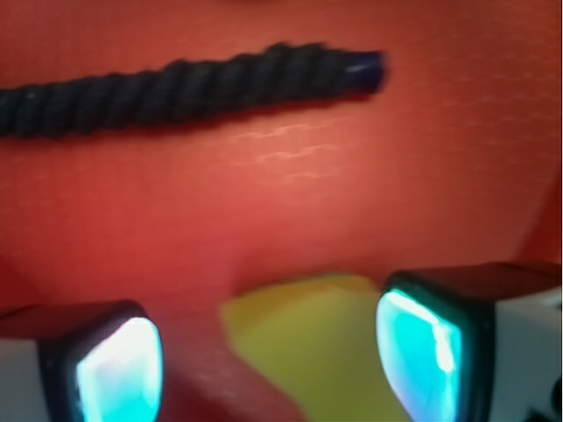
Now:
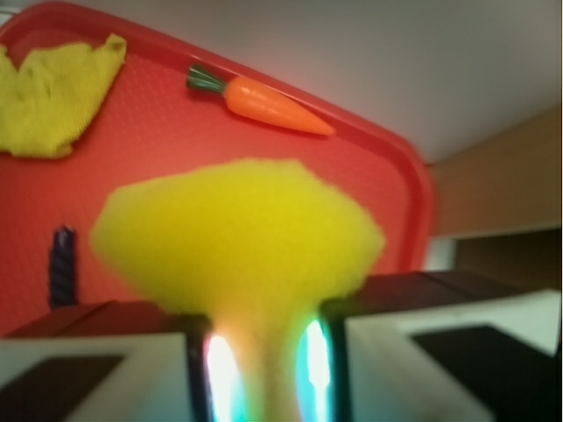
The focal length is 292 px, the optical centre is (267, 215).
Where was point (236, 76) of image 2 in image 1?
out of view
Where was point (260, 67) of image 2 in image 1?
out of view
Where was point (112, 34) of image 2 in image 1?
out of view
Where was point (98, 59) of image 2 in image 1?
out of view
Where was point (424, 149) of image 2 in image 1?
out of view
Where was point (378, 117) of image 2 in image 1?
out of view
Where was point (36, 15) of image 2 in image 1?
out of view
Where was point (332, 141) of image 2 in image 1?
out of view
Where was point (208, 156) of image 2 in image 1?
out of view
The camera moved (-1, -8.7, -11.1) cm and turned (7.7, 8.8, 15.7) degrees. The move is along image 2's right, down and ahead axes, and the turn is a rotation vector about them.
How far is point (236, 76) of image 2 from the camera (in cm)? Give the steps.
In image 1: out of view, so can't triangulate
Depth by eye ≈ 21.6 cm
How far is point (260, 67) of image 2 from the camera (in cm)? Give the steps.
In image 1: out of view, so can't triangulate
Depth by eye ≈ 21.9 cm
